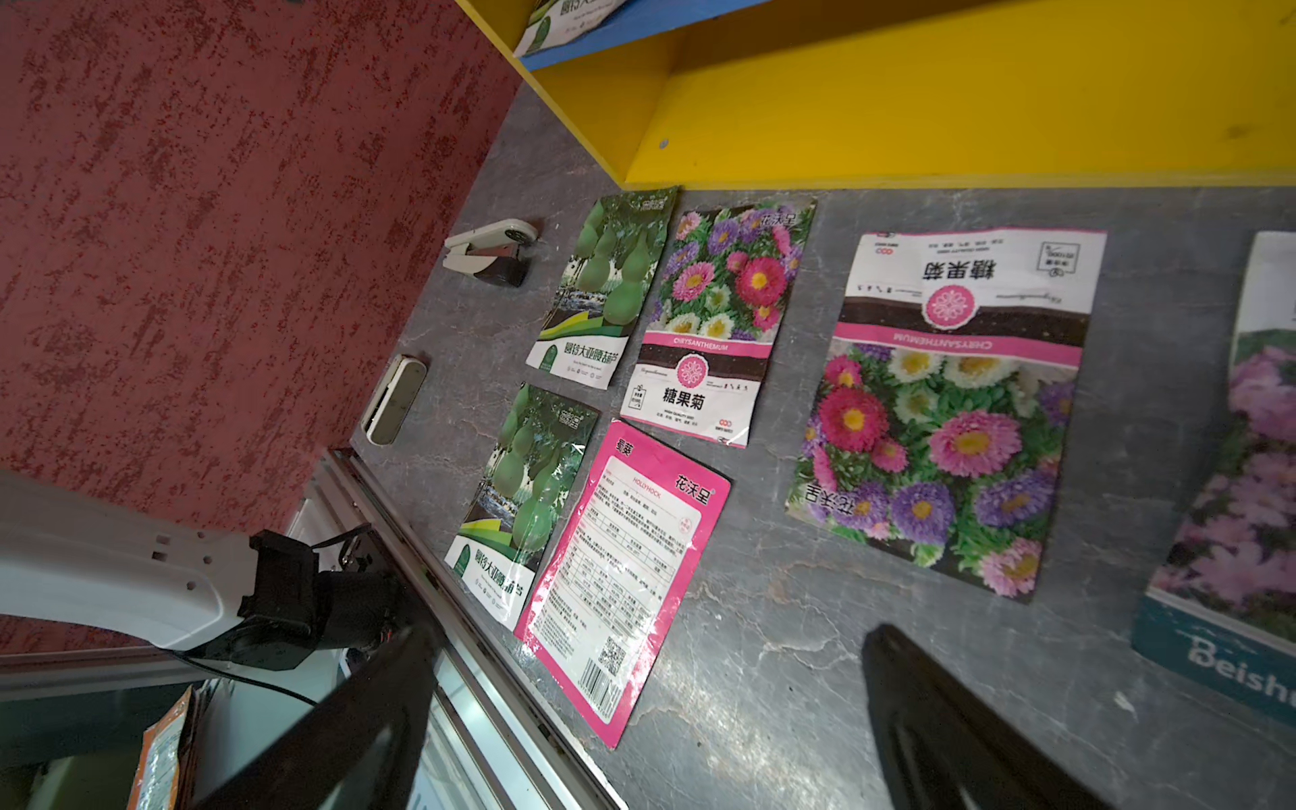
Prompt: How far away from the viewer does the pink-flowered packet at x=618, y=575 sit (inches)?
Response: 12.5in

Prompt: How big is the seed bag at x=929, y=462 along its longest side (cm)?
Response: 17.0cm

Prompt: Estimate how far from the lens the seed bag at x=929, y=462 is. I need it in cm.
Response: 23.3cm

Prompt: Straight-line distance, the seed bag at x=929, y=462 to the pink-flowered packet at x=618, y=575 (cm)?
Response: 20.3cm

